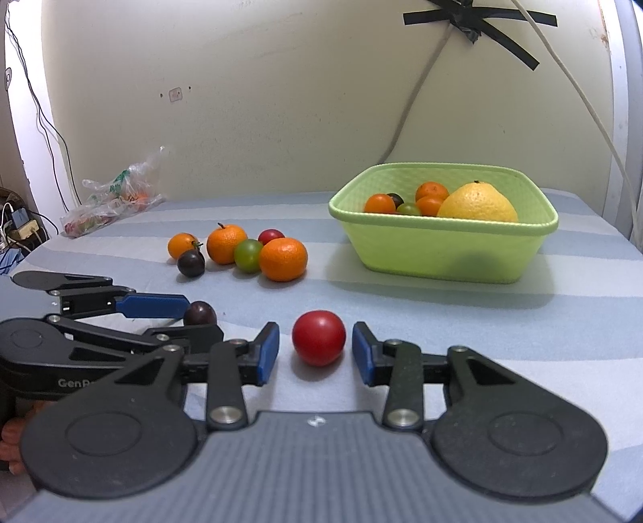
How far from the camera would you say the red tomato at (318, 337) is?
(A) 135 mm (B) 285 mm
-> A
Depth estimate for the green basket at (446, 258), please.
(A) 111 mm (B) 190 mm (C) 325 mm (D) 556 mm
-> B
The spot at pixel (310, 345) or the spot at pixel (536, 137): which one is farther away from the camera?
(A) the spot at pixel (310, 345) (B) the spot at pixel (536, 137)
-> B
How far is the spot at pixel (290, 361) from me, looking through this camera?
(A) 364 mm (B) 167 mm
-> B
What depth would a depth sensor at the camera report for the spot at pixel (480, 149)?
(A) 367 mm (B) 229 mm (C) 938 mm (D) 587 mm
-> A
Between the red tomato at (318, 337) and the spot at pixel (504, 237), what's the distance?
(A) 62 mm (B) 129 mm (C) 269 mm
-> B
